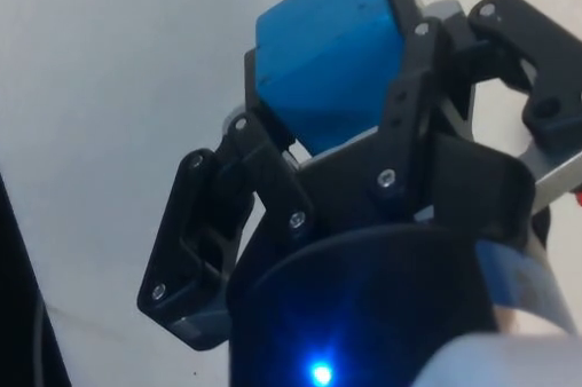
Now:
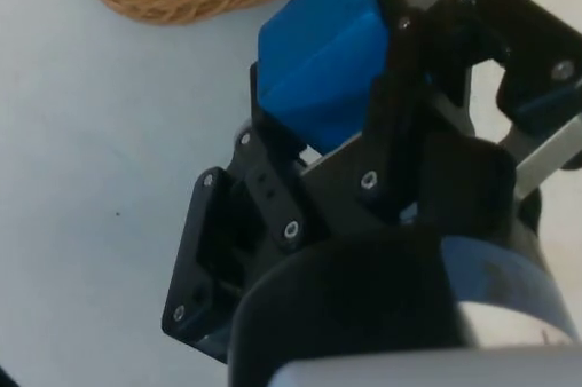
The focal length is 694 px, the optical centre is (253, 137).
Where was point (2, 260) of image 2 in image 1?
out of view
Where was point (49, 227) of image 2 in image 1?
out of view
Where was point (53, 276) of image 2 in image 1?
[105, 3]
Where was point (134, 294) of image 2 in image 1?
[192, 56]
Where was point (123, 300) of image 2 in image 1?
[175, 61]
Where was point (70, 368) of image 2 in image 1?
[70, 144]
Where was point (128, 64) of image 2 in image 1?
out of view
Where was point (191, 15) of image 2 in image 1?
out of view
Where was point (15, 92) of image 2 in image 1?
out of view
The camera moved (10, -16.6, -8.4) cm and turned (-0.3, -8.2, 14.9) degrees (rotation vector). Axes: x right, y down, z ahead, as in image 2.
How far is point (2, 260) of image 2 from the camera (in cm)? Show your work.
Match in image 1: out of view, so can't triangulate
Depth by eye ≈ 50.4 cm
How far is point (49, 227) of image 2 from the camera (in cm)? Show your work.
Match in image 1: out of view, so can't triangulate
Depth by eye ≈ 47.9 cm
